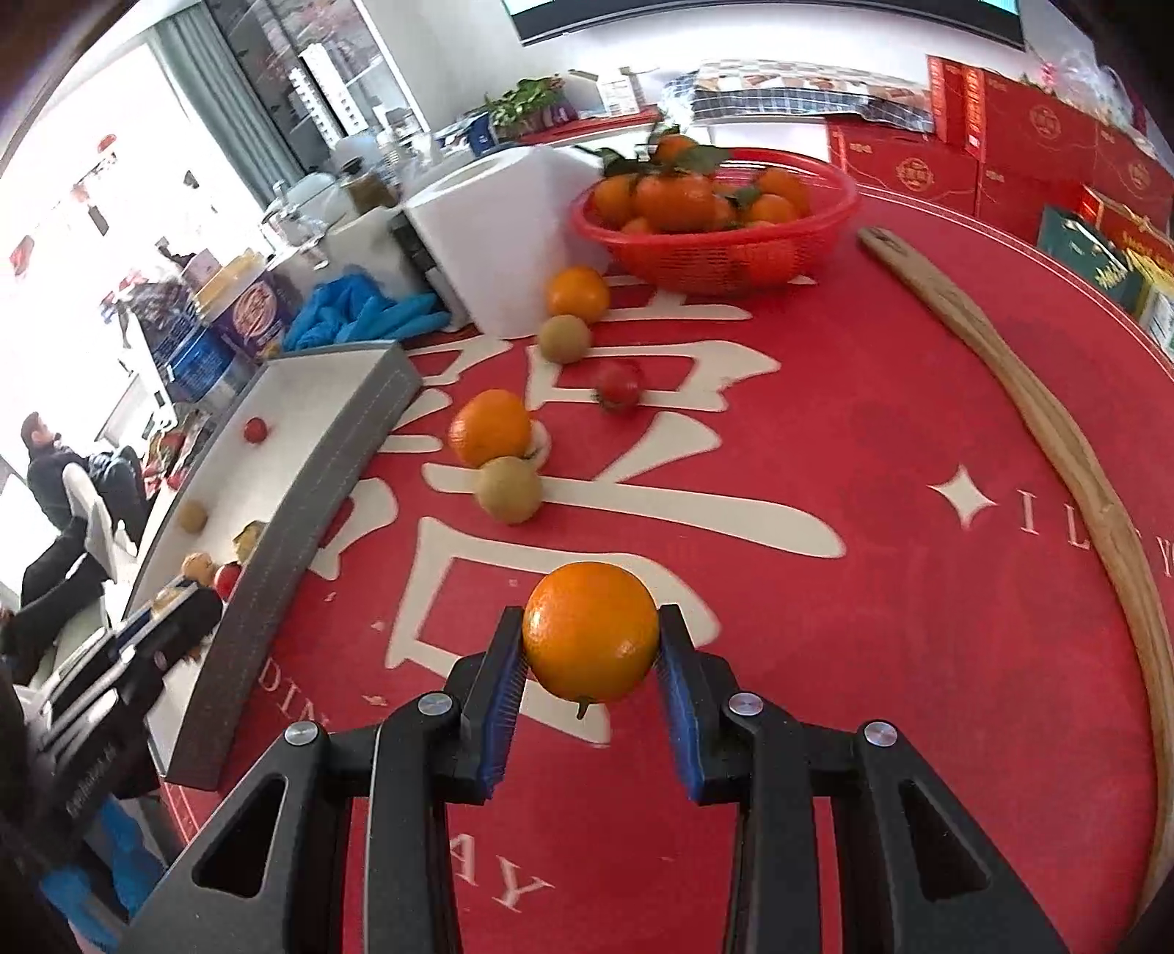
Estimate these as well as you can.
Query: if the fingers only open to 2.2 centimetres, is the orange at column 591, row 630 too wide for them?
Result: Yes.
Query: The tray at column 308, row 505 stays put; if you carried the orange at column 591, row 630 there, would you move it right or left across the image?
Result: Left.
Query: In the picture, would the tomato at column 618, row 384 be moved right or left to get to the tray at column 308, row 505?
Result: Left.
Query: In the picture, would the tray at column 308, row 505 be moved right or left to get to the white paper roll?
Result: Right.
